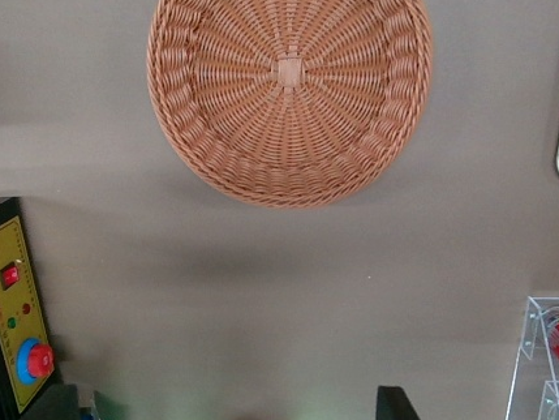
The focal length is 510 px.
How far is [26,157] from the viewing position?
0.621 m

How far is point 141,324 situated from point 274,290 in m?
0.192

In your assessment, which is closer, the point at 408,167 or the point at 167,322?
the point at 408,167

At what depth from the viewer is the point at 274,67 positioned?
56.6 cm

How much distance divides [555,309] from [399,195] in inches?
9.95

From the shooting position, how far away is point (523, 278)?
64.0 centimetres

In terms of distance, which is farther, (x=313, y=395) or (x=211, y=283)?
(x=313, y=395)

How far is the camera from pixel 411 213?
62.1cm

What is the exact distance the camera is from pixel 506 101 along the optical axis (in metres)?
0.577

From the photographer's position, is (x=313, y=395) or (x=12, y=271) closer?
(x=12, y=271)

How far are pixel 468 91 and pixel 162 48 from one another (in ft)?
1.112

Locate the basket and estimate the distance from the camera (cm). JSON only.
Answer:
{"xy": [291, 56], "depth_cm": 56.2}

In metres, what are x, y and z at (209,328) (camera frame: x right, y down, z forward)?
(-0.096, 0.161, 0.682)

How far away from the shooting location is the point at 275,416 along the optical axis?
722 mm

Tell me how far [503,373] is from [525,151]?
0.304 meters

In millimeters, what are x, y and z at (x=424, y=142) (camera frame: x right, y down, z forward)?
(168, -78, 595)

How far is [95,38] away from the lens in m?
0.576

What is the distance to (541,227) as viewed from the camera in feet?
2.032
